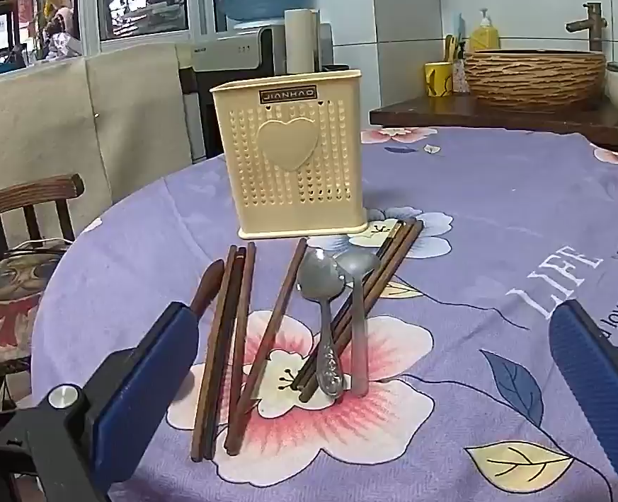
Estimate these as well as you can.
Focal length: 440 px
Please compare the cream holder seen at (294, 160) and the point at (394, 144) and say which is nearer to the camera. the cream holder seen at (294, 160)
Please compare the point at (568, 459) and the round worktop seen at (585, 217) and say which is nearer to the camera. the point at (568, 459)
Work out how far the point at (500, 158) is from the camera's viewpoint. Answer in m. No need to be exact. 0.58m
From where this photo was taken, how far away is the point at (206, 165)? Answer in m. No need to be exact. 0.71m
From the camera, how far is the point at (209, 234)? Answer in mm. 467mm
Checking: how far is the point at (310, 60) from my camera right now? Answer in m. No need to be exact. 1.01m
